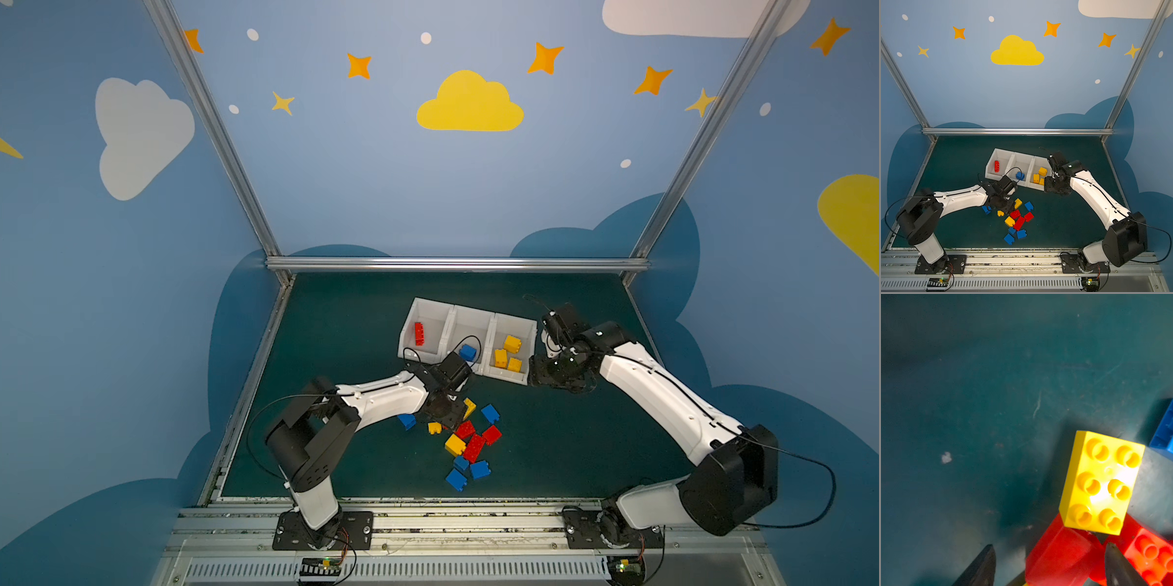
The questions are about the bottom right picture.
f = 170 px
Check whether the smooth-sided red brick at <1058, 556> sits less than 22 mm away from the jaw tips. Yes.
I need to center on the yellow six-stud brick at <1101, 482>. Shift left or right? Right.
Does pointing the jaws straight at the yellow six-stud brick at <1101, 482> require an upward or a downward shift in the gripper camera image? Up.
